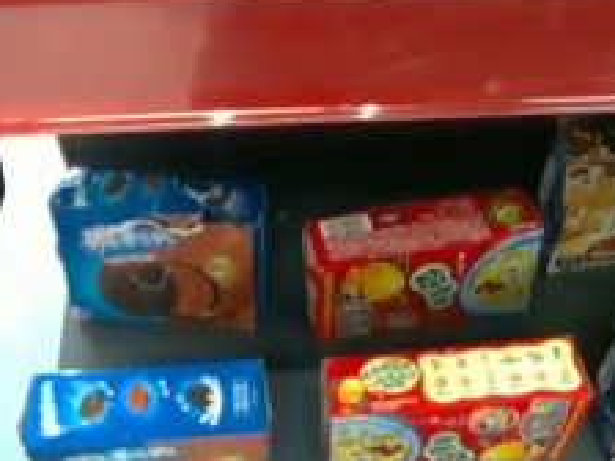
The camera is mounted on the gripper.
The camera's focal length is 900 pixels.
**Question:** Sliding the camera sideways to get the red printed box @ (x=424, y=262) out of the shot quickest, which way should it move, right or left?
A: left
B: right
**Answer:** A

**Question:** Would lifting the red printed box @ (x=424, y=262) straight up in the picture leave it on the left side of the image?
A: no
B: yes
**Answer:** A

